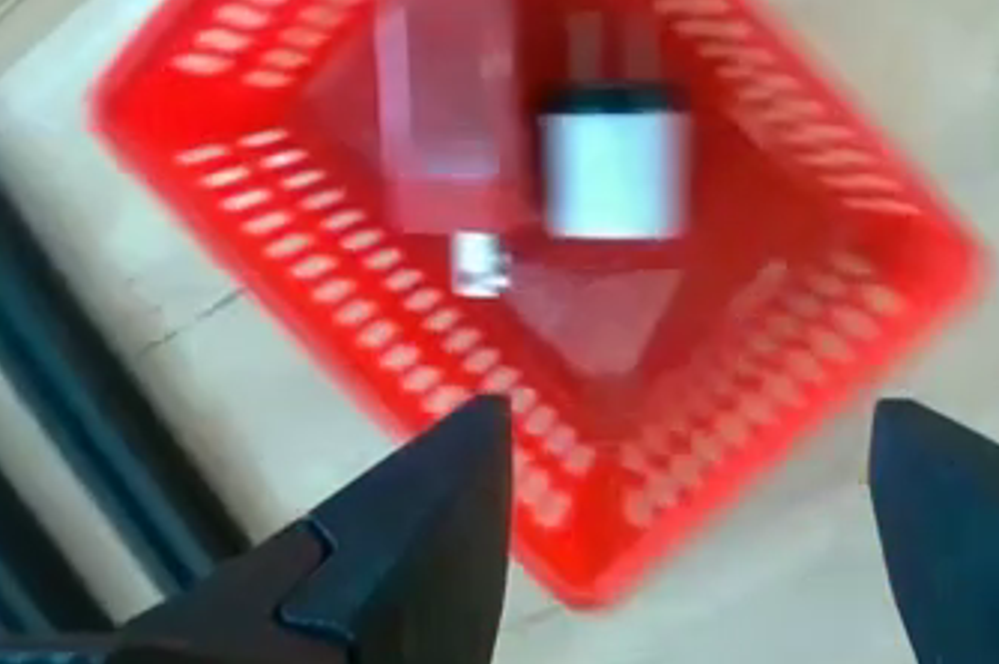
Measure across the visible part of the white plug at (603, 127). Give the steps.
Physical size: about 3.2 cm
Opposite edges: (542, 127), (689, 127)
Size in pixels = 689 - 542 = 147 px
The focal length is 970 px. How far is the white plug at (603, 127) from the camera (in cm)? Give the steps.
Depth = focal length * physical size / size in pixels = 970 * 3.2 / 147 = 21.1 cm
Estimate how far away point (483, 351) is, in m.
0.248
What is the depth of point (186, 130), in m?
0.215
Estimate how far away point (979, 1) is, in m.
0.226
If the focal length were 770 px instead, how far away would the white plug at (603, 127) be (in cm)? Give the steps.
Depth = focal length * physical size / size in pixels = 770 * 3.2 / 147 = 16.8 cm
